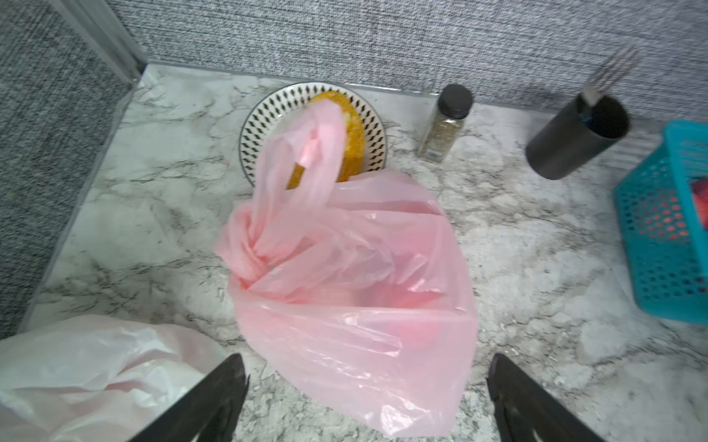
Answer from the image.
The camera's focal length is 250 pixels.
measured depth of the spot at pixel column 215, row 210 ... 13.1 in
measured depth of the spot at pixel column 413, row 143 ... 15.7 in
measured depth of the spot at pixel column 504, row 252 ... 13.8 in
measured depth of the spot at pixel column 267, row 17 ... 15.0 in
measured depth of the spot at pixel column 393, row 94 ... 17.0 in
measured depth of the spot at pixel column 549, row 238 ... 14.3 in
